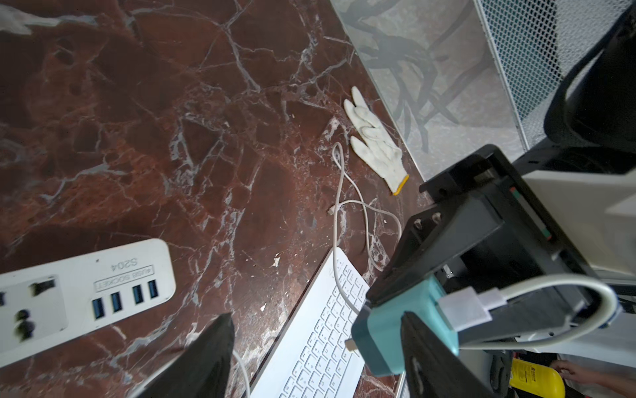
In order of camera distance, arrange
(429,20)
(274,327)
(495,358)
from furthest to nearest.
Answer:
(495,358), (429,20), (274,327)

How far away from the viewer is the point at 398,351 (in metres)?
0.105

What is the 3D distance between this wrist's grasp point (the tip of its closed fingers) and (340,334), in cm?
25.7

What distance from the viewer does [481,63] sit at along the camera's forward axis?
449 mm

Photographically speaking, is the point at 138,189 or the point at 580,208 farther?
the point at 138,189

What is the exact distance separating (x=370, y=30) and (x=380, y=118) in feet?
0.658

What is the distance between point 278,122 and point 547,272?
29.5 centimetres

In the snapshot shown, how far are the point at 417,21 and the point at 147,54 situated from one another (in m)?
0.491

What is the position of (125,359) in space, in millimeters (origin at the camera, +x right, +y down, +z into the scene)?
(-155, 122, 179)

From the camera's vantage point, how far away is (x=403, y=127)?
605 mm

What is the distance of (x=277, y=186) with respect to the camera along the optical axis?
294 mm

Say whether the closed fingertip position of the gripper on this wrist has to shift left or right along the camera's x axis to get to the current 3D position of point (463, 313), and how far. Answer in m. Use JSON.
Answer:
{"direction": "right", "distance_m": 0.064}

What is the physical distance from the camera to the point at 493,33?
1.083ft

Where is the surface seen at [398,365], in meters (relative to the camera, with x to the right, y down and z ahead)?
(0.039, 0.074, 0.105)

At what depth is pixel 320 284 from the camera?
308mm

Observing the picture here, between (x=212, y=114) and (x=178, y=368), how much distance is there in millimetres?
247

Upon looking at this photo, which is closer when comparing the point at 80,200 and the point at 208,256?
the point at 80,200

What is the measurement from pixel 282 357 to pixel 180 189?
0.208 metres

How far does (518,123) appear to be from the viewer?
0.392 meters

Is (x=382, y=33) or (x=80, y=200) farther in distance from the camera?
(x=382, y=33)

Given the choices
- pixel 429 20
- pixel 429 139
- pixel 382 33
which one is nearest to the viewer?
pixel 429 20

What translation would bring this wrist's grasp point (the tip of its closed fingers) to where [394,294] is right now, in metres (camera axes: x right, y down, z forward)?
(0.041, -0.003, 0.023)

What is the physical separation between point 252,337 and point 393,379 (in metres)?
0.277

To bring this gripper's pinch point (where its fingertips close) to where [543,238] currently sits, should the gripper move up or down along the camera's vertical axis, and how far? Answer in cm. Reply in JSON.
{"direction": "up", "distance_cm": 3.1}

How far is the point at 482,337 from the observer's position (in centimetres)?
11.0

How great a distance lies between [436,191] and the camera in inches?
6.12

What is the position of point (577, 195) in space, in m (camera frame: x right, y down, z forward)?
(0.117, -0.001, 0.100)
